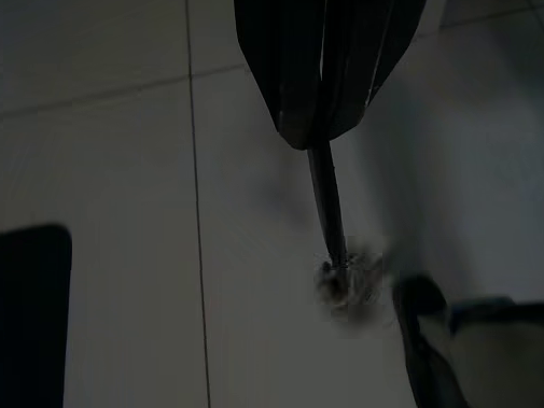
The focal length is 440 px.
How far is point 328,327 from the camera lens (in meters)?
0.630

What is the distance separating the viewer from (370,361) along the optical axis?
61.4 cm

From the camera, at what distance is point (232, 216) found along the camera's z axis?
0.677 metres

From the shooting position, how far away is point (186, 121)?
757 millimetres

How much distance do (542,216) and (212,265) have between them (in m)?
0.490

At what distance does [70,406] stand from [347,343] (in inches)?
15.88

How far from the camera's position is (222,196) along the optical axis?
27.35 inches

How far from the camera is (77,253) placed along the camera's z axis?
28.43 inches

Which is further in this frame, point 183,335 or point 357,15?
point 183,335

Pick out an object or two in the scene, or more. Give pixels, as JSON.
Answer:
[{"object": "keys", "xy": [349, 280]}]

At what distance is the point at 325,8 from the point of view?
0.220 ft

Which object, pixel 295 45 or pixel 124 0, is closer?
pixel 295 45

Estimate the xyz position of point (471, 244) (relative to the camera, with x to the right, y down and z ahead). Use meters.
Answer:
(0.289, 0.059, 0.632)

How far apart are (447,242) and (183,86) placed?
517 mm

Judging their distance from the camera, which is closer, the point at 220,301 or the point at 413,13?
the point at 413,13

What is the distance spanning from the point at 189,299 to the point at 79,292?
18.0 cm

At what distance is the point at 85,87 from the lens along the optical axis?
841 mm

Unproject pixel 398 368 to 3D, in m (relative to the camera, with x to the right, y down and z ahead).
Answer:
(0.172, 0.225, 0.606)
